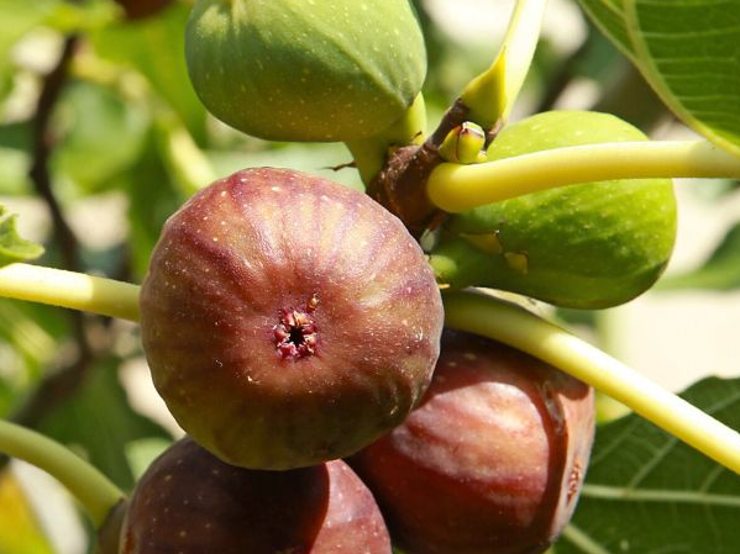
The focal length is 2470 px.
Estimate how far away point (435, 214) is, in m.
0.425
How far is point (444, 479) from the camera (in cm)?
41.6
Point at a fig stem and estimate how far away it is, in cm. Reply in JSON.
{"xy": [592, 169], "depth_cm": 39.8}
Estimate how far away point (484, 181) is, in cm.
40.9
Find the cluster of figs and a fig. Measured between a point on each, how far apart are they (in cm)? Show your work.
Cluster of figs: at (348, 342), depth ≈ 38.0 cm
Fig: at (287, 318), depth ≈ 37.7 cm
Difference across the image ≈ 1.0 cm
Depth difference = 38.0 - 37.7 = 0.3 cm
Distance = √(difference across the image² + depth difference²) = √(1.0² + 0.3²) = 1.0 cm
